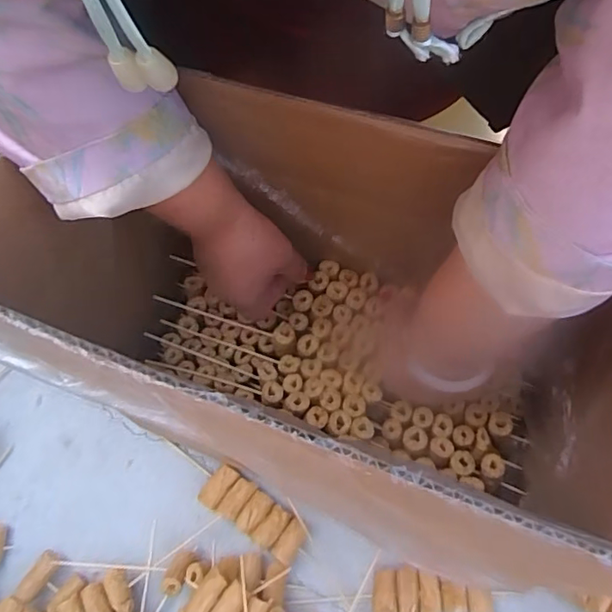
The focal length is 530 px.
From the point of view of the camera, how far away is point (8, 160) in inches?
12.84

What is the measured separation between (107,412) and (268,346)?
0.686 feet

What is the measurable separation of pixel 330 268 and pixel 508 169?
0.282 meters

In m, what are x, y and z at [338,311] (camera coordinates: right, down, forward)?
(0.032, 0.000, 0.487)

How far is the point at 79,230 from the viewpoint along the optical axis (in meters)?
0.395

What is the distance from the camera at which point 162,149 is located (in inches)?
12.45

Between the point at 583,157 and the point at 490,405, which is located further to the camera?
the point at 490,405

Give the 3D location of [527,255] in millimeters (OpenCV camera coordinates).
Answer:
(101, -24, 232)

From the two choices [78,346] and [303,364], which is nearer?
[78,346]

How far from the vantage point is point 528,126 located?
0.217m

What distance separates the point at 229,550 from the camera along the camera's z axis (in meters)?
0.545

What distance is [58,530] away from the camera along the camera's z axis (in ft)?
1.879

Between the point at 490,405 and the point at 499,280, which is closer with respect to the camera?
the point at 499,280

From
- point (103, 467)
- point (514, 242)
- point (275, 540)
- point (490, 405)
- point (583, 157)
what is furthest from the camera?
point (103, 467)

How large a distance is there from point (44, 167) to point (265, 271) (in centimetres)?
16.6

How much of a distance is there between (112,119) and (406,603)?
1.498 feet

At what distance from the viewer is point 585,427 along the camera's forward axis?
334mm

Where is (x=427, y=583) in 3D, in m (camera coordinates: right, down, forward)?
(0.111, 0.239, 0.499)

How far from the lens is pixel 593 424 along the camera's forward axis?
32.6 cm

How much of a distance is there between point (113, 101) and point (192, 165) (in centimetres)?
6.3

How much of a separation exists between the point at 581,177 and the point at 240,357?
37.5 centimetres

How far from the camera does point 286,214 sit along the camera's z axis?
45.2cm

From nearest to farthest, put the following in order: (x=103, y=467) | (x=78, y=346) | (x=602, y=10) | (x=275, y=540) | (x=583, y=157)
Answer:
(x=602, y=10) < (x=583, y=157) < (x=78, y=346) < (x=275, y=540) < (x=103, y=467)
